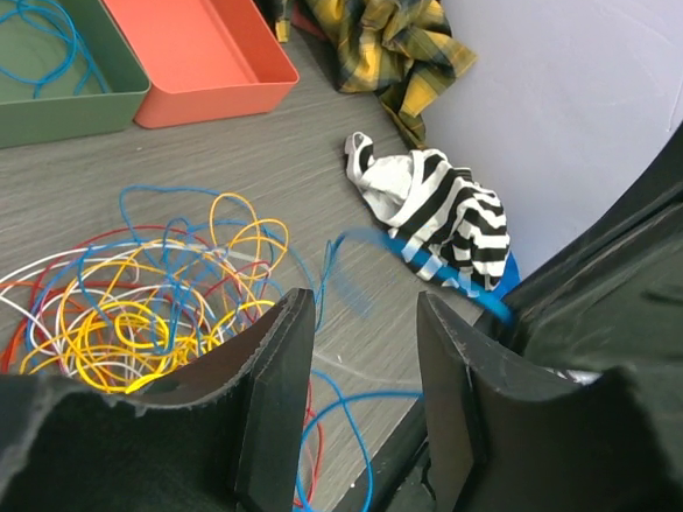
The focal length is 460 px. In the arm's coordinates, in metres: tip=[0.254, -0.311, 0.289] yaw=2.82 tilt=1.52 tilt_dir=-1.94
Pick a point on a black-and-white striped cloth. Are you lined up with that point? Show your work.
Black-and-white striped cloth: at (431, 205)
Spot straight below the gripper: (126, 447)
Gap right in the picture: about 0.262 m
Gap up in the picture: about 0.310 m
Picture right, in the arm's axes = (cos(yaw), sin(yaw)) = (cos(2.82), sin(2.82)) = (-0.949, 0.316)
Picture up, in the arm's axes = (-sin(yaw), cos(yaw)) = (-0.316, -0.949)
Move = gap right * picture right + gap up * picture up = 0.262 * (-0.949, 0.316) + 0.310 * (-0.316, -0.949) = (-0.347, -0.211) m
New position = tip + move = (0.254, -0.311) + (-0.347, -0.211) = (-0.093, -0.522) m
Length of the move = sqrt((-0.347)^2 + (-0.211)^2) = 0.406 m
Lined up (within 0.02 m)? 0.406 >= 0.02, so no
